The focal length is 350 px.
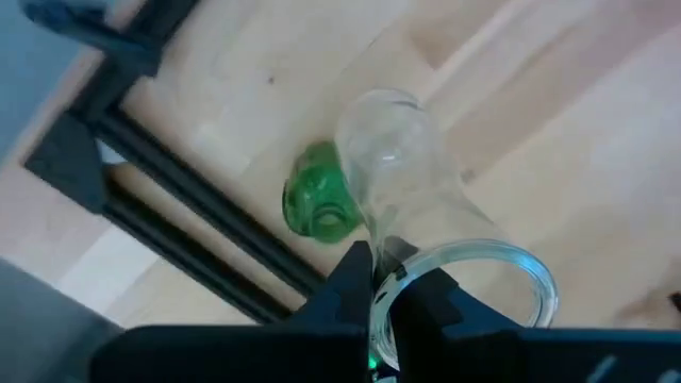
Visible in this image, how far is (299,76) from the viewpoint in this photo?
252 millimetres

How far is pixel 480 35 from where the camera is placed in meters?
0.246

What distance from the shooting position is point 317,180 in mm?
237

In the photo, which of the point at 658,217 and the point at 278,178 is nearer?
the point at 278,178

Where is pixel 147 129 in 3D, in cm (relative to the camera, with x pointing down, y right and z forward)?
(-5.1, -15.1, 26.4)

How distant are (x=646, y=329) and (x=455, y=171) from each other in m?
0.313

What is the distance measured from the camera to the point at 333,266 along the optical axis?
327 millimetres

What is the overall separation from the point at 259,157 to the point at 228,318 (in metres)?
0.170

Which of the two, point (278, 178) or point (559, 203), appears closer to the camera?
point (278, 178)

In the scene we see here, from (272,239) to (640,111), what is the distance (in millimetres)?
323

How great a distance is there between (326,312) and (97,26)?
25.3 centimetres

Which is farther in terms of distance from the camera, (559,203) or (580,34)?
(559,203)

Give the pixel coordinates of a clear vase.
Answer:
(410,181)

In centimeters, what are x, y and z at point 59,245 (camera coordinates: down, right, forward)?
(4.4, -24.8, 29.7)

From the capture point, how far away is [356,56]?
0.249m

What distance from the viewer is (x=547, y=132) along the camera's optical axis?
28.0 cm

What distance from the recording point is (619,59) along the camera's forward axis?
0.258 meters

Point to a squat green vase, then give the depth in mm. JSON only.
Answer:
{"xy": [320, 202], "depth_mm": 233}

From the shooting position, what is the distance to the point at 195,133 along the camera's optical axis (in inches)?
10.50
